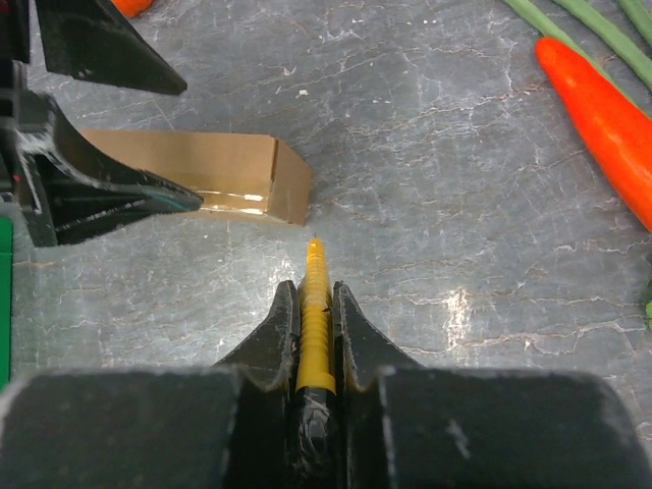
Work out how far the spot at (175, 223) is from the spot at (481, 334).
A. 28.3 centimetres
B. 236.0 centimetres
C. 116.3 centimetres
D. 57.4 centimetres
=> A
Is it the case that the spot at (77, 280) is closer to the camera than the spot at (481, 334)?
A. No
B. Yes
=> A
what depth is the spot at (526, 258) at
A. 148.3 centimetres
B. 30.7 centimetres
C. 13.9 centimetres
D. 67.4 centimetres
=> B
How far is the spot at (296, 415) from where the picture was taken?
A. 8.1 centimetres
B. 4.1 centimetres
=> A
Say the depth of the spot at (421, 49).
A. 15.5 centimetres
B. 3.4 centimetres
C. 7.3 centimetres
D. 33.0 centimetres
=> D
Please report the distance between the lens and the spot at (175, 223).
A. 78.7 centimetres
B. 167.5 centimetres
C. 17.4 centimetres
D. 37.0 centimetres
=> D
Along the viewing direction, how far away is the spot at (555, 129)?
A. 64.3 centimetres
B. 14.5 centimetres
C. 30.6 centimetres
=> C
